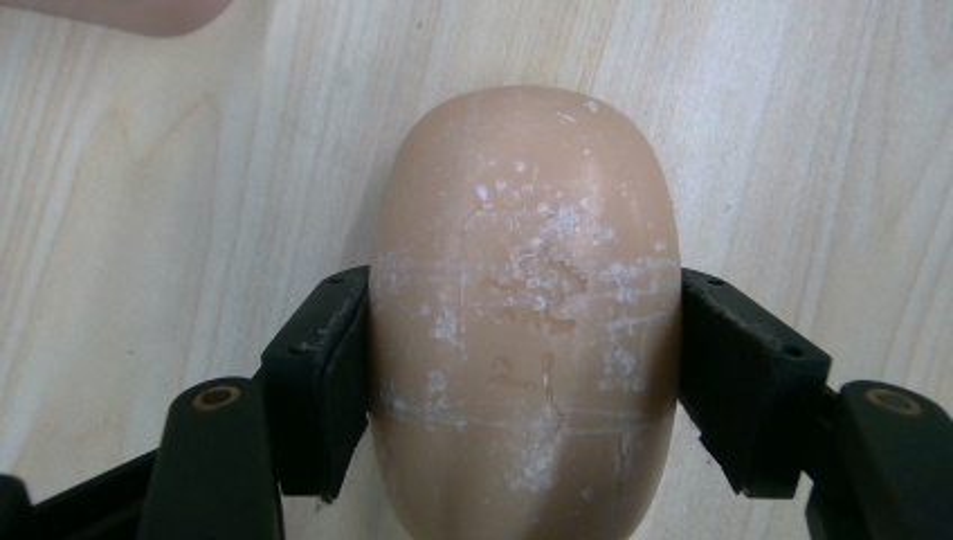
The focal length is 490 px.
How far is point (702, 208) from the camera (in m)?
0.12
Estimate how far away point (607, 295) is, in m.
0.07
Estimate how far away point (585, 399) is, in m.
0.07
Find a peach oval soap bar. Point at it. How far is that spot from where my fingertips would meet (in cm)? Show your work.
Where the fingertips would meet: at (518, 302), depth ~ 11.4 cm
Peach oval soap bar: at (527, 266), depth ~ 7.3 cm
Forward = object depth - fingertip depth = 7.3 - 11.4 = -4.1 cm
Right of the fingertips ~ -0.2 cm
Down from the fingertips ~ -0.8 cm
Total distance = sqrt(forward**2 + right**2 + down**2) = sqrt((-4.1)**2 + (-0.2)**2 + (-0.8)**2) = 4.2 cm
